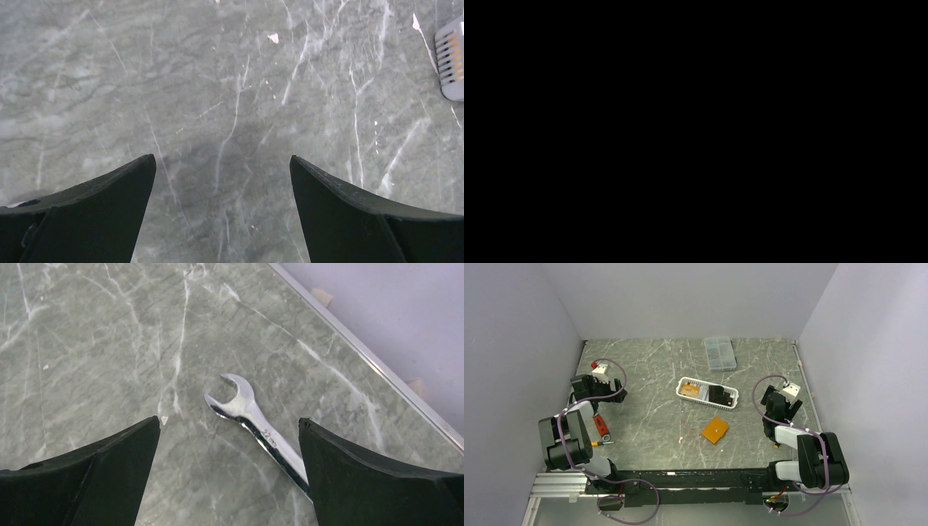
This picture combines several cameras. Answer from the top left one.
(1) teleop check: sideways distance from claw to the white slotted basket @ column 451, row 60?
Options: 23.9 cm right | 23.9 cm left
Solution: 23.9 cm right
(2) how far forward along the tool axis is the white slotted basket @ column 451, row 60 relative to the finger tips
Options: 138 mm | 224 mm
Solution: 138 mm
